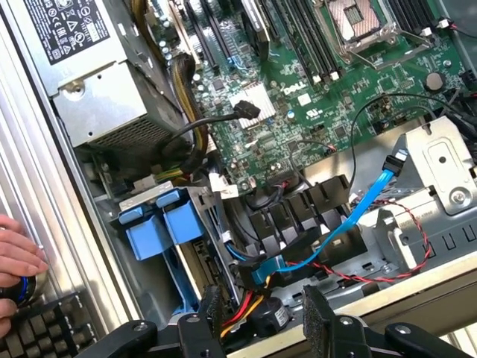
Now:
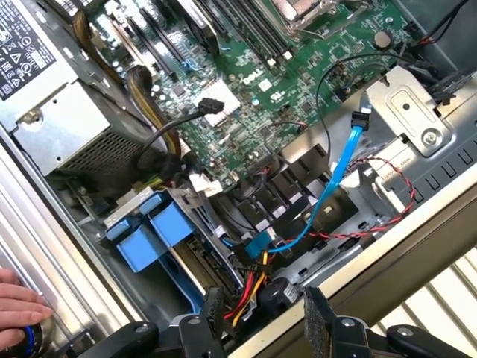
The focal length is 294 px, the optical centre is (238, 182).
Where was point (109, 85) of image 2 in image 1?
[152, 65]
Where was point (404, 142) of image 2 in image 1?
[430, 194]
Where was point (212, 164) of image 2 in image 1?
[233, 165]
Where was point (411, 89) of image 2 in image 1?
[452, 143]
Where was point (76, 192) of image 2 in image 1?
[99, 168]
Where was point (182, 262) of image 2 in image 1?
[184, 259]
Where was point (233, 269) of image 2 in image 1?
[233, 283]
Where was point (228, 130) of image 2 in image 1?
[257, 135]
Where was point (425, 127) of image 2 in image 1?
[456, 184]
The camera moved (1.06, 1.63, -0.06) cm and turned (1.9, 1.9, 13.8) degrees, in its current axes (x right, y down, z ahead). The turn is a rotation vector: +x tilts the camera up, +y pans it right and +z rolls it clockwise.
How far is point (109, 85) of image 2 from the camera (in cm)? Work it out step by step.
In image 1: (152, 65)
Lens distortion: small
Corrected for the turn = (152, 65) rotated by (-1.9, -1.9, -13.8) degrees = (118, 100)
Parallax in y = 100 - 85 = 15 px
Pixels from centre = 100 - 182 = -82 px
Depth = (focal length * move down - pixels from centre * move ahead) / parallax = (294 * 1.63 - (-82) * (-0.06)) / 15 = (479.22 - 4.92) / 15 = 474.3 / 15 = 31.6 cm
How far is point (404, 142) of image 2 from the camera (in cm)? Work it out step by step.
In image 1: (430, 194)
Lens distortion: small
Corrected for the turn = (430, 194) rotated by (-1.9, -1.9, -13.8) degrees = (415, 159)
Parallax in y = 159 - 142 = 17 px
Pixels from centre = 159 - 182 = -23 px
Depth = (focal length * move down - pixels from centre * move ahead) / parallax = (294 * 1.63 - (-23) * (-0.06)) / 17 = (479.22 - 1.38) / 17 = 477.84 / 17 = 28.1 cm
